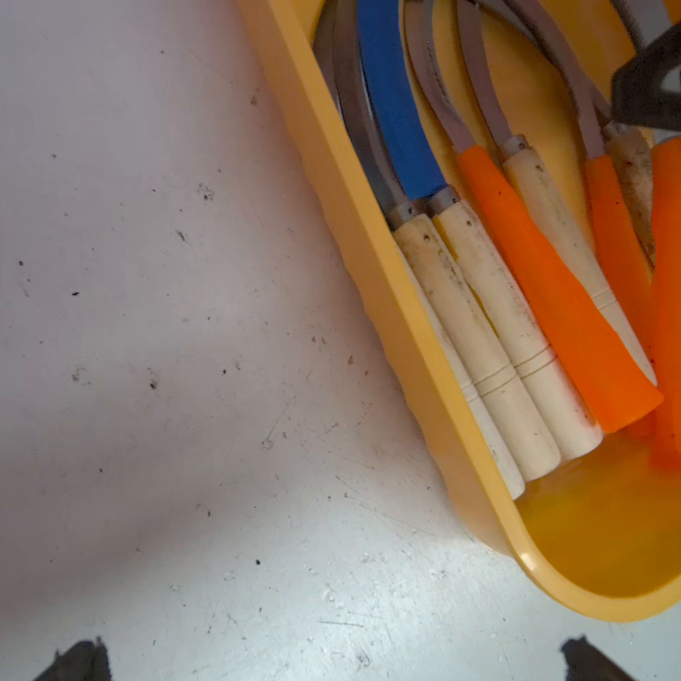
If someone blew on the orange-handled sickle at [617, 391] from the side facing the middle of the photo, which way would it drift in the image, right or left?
right
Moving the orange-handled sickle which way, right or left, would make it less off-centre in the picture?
left
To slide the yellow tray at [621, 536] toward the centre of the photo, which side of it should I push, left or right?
right
